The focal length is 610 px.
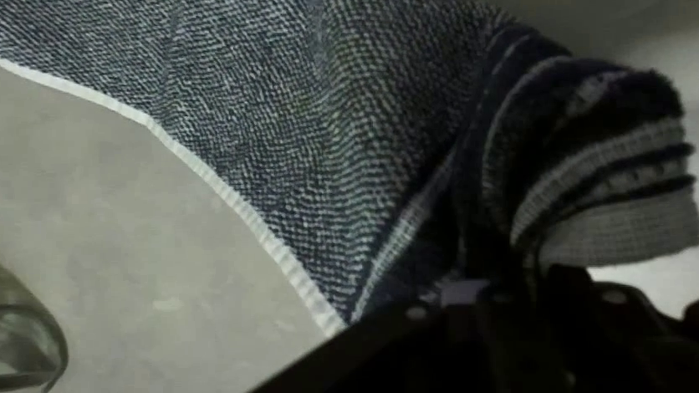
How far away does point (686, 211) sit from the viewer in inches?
5.67

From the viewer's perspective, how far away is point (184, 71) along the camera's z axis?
1.035 feet

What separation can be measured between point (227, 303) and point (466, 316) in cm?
31.6

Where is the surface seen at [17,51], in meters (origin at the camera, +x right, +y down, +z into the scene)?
(-0.166, -0.073, 0.332)

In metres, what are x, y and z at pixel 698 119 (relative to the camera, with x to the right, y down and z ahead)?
(0.174, -0.038, 0.289)

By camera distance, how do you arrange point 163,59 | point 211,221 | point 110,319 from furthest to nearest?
point 110,319 → point 211,221 → point 163,59

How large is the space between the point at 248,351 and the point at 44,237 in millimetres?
168

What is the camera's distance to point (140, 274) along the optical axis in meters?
0.439

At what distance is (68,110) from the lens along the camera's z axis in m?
0.423

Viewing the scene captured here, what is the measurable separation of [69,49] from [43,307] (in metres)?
0.233

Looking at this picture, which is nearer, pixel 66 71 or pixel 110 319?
pixel 66 71

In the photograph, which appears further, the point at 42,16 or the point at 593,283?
the point at 42,16

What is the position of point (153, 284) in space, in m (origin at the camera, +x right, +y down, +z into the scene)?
(-0.133, 0.061, 0.438)

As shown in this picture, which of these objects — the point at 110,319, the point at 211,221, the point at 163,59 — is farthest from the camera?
the point at 110,319

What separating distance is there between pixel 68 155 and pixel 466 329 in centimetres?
37.8

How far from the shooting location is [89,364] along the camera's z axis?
47.9 centimetres

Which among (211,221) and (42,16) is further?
(211,221)

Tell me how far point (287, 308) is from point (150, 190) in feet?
0.386

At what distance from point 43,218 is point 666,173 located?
0.427 metres

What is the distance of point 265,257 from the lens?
0.401 metres

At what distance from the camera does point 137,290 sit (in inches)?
17.48

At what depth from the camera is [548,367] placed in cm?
9.4

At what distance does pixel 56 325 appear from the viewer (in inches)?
18.96
